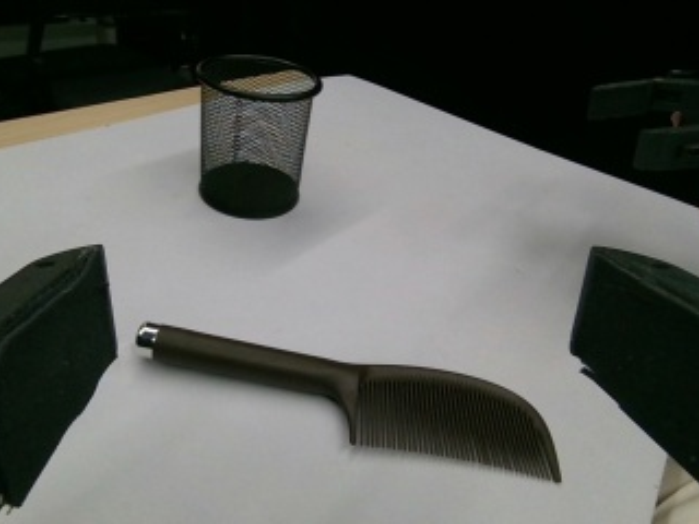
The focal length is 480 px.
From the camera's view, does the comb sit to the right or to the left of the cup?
right

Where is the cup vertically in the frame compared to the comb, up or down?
up

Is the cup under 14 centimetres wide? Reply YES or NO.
YES

